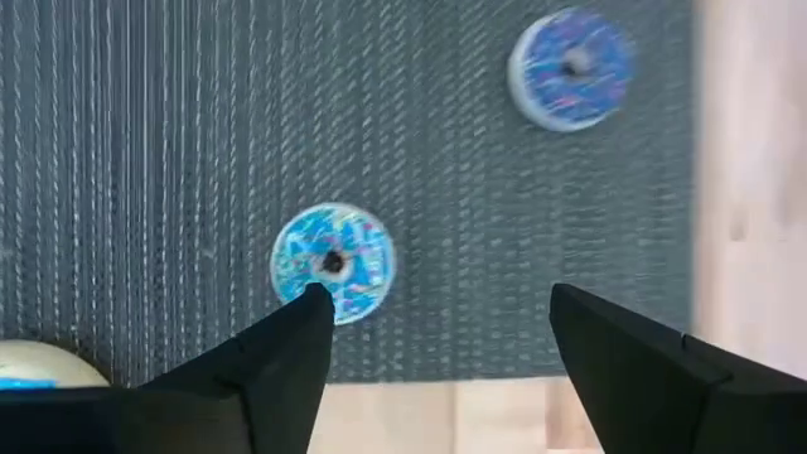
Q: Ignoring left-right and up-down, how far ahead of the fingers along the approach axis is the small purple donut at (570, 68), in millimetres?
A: Approx. 82 mm.
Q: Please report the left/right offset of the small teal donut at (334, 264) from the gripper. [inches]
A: Best guess: 1.5 in to the left.
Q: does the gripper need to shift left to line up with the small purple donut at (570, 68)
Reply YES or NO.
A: NO
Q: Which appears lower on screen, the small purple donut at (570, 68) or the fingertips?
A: In the shot, the fingertips appear lower than the small purple donut at (570, 68).
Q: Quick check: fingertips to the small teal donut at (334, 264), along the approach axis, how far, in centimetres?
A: Around 4.7 cm to go.
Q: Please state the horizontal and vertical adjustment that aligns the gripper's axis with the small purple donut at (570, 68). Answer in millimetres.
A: Move 56 mm to the right and 59 mm up.
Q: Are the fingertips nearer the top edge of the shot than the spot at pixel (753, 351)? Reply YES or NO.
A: YES.
